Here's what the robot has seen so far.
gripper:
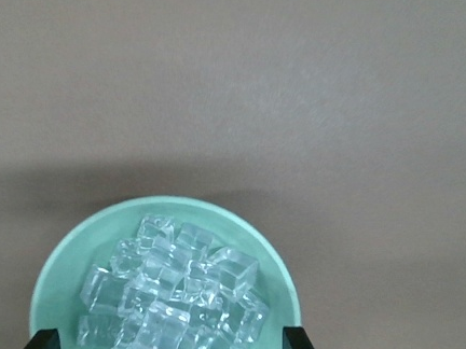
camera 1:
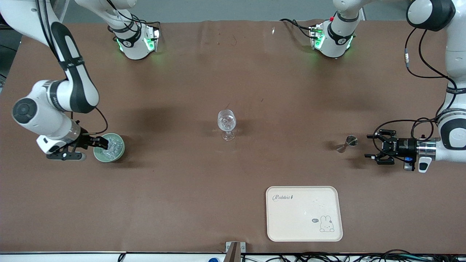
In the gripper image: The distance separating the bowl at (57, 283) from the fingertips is 8.2 cm.
